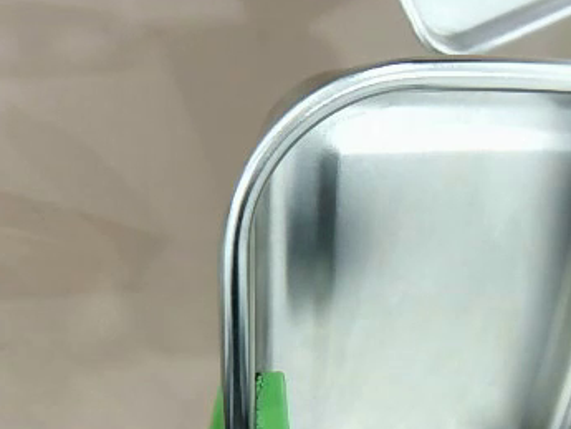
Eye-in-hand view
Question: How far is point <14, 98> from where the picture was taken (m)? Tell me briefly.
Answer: The z-distance from the camera to point <14, 98> is 0.312 m.

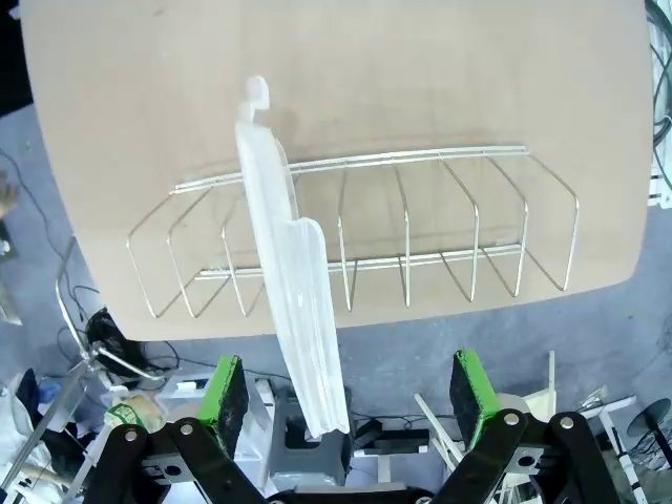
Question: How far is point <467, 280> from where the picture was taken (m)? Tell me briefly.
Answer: The z-distance from the camera to point <467, 280> is 0.338 m.

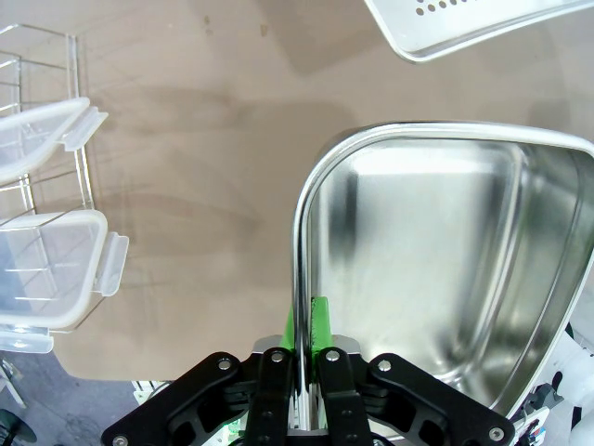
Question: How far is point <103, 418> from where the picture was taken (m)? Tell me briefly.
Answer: The z-distance from the camera to point <103, 418> is 1.482 m.

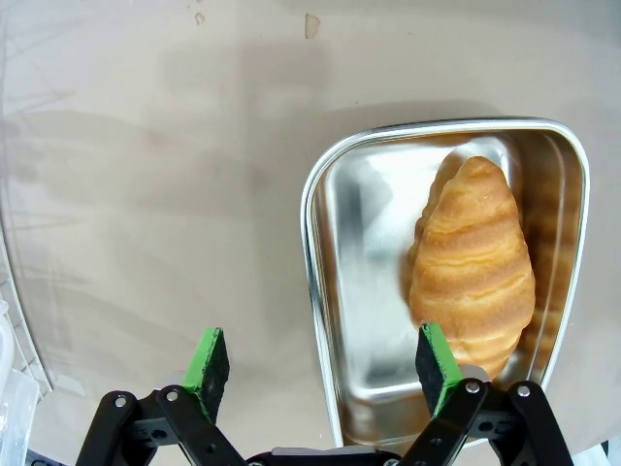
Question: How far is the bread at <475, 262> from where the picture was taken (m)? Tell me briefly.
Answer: The z-distance from the camera to the bread at <475, 262> is 0.148 m.

